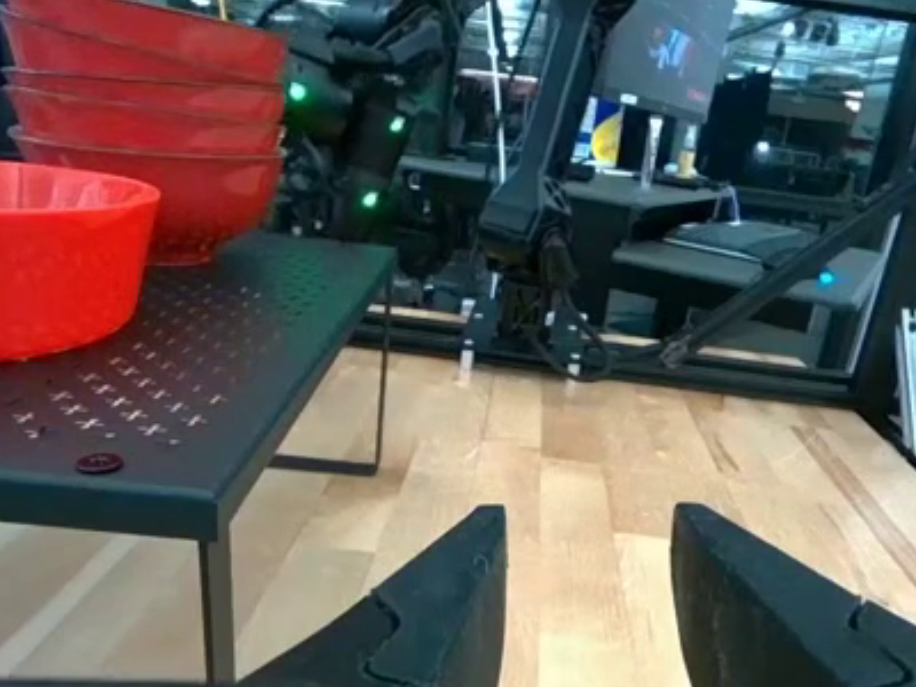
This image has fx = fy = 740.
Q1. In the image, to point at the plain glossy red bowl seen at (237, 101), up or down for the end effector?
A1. up

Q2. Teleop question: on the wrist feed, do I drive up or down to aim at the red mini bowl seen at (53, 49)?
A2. up

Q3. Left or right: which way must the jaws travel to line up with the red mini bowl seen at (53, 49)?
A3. left

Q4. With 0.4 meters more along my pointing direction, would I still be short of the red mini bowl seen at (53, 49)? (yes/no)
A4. no

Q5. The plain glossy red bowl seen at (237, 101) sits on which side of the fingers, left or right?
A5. left

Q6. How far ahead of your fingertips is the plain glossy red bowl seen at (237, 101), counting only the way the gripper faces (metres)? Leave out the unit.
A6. 0.253

